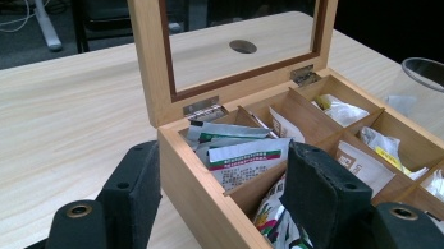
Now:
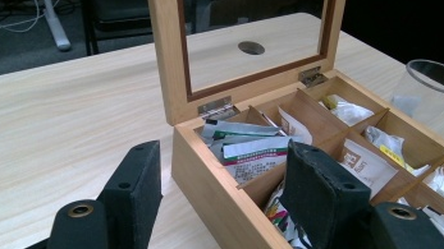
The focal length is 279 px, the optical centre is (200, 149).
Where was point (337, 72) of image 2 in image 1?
[330, 70]
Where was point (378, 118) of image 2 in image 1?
[373, 118]
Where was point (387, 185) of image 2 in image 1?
[383, 190]
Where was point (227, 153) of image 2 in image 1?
[213, 157]
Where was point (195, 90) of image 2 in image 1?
[179, 89]
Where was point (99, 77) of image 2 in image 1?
[83, 76]
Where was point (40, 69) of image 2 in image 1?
[21, 68]
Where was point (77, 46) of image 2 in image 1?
[68, 46]
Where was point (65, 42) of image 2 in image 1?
[56, 42]
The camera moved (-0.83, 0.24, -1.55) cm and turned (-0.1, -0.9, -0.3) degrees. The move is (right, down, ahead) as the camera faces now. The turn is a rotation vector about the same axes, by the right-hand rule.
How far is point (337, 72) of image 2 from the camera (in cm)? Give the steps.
In image 1: (330, 70)
Lens distortion: small
With the camera's turn undone = (330, 70) rotated by (0.1, 0.9, 0.3) degrees = (336, 70)
Disparity in y = 70 - 72 = -2 px, too small to triangulate
Estimated depth ≈ 33.6 cm
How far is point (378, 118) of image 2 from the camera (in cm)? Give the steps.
In image 1: (373, 118)
Lens distortion: small
With the camera's turn undone = (373, 118) rotated by (0.1, 0.9, 0.3) degrees = (379, 118)
Disparity in x = 379 - 378 = 1 px, too small to triangulate
Estimated depth ≈ 29.5 cm
